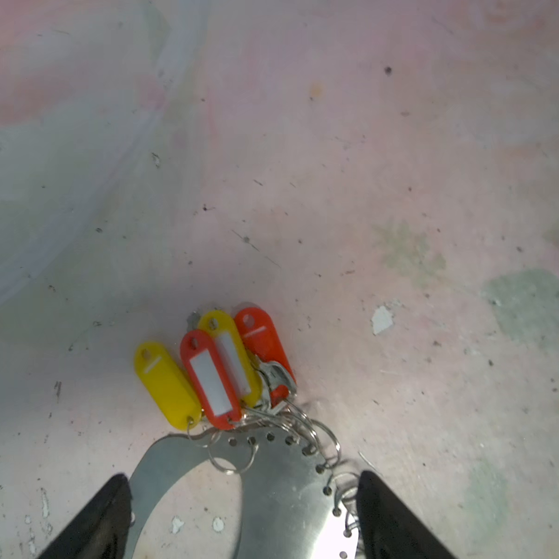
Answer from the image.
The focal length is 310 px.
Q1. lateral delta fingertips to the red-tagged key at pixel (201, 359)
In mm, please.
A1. 18 millimetres left

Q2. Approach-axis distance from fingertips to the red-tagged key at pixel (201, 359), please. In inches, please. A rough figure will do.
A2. about 3 inches

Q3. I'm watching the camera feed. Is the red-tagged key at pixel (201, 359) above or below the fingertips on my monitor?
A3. above

